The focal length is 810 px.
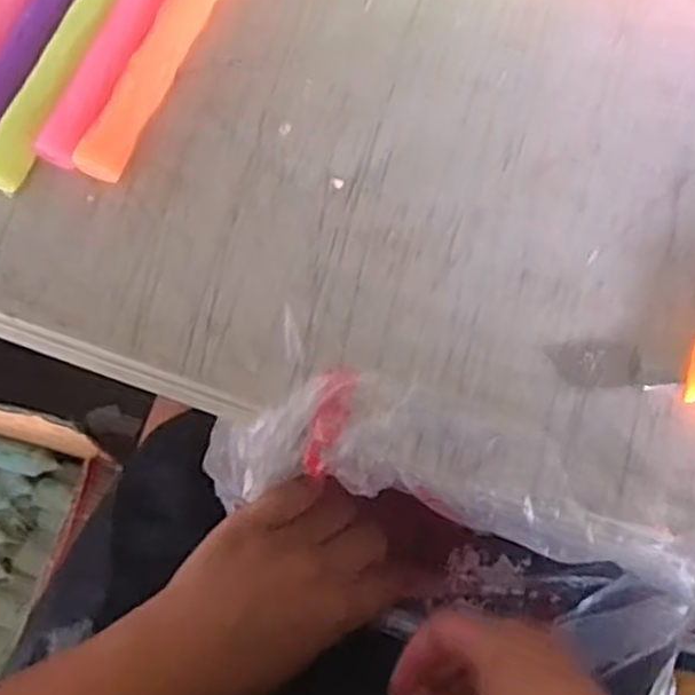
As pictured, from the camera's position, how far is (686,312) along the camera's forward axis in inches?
13.71

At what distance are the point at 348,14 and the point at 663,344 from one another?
22.7 centimetres

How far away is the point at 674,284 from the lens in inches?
13.84

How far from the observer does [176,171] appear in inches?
15.36

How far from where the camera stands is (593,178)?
0.367 m

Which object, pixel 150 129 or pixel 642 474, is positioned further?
pixel 150 129

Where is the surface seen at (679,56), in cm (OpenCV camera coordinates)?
(16.4, -14.4, 37.5)

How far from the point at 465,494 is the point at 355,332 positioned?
8.5 cm

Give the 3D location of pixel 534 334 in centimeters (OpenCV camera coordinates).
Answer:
(8.3, -0.6, 35.4)

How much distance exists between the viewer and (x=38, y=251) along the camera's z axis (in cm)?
38.7

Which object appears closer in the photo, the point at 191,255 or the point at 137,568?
the point at 191,255

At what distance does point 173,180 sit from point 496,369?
17.7cm

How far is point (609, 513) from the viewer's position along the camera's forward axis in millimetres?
336

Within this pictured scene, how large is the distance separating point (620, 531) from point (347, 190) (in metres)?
0.193

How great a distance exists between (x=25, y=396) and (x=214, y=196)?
93.4cm

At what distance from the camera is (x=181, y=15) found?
0.395 meters

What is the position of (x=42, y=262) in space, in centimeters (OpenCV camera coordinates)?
(-14.0, -4.1, 38.5)

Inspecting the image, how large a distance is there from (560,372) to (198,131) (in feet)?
0.683

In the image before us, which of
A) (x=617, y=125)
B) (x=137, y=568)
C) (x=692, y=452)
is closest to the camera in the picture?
(x=692, y=452)

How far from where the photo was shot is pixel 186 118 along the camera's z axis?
397mm

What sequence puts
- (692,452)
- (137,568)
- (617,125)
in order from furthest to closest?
(137,568) > (617,125) > (692,452)

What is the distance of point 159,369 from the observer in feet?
1.217

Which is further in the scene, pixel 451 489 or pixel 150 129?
pixel 150 129
